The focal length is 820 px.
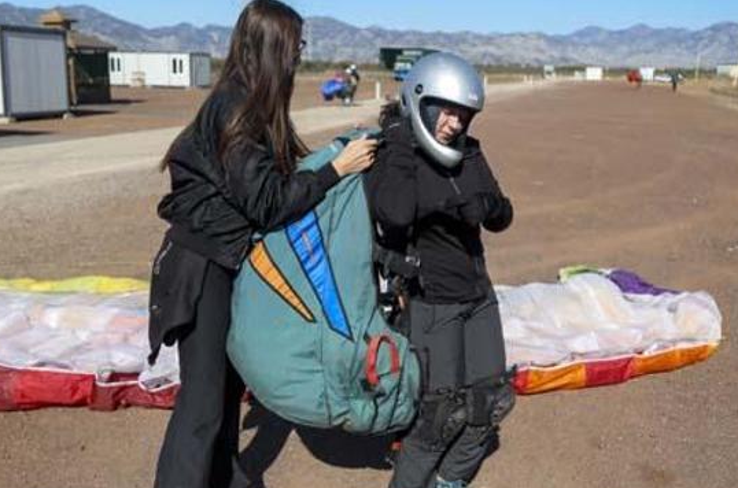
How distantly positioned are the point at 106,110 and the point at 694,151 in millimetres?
22528

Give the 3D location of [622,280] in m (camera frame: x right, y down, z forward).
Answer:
(1.91, 0.27, 6.30)

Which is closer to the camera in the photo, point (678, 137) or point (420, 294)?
point (420, 294)

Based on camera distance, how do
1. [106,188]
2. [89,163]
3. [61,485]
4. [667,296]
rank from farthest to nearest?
[89,163] > [106,188] > [667,296] > [61,485]

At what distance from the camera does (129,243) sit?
841 cm

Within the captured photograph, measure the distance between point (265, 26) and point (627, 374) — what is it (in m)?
3.40

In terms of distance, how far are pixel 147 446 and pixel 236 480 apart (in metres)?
0.89

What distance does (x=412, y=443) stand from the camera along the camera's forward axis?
3.13 meters

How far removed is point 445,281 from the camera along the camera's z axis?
121 inches

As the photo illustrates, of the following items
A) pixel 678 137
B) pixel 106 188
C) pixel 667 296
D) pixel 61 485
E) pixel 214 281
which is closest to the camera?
pixel 214 281

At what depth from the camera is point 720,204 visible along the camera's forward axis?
11578mm

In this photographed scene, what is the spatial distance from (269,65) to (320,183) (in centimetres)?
41

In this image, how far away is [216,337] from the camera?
2752mm

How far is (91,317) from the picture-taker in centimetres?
522

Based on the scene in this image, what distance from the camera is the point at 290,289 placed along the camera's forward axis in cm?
272

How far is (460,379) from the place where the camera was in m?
3.07

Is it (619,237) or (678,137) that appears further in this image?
(678,137)

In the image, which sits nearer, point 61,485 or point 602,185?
point 61,485

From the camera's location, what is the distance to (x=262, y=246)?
2718 mm

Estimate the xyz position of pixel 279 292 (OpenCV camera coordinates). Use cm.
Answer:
(-30, 16, 271)

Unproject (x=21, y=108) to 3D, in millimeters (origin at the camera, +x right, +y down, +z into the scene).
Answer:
(-11325, -4397, 26083)

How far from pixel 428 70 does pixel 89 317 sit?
322 centimetres

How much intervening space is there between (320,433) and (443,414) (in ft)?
4.43
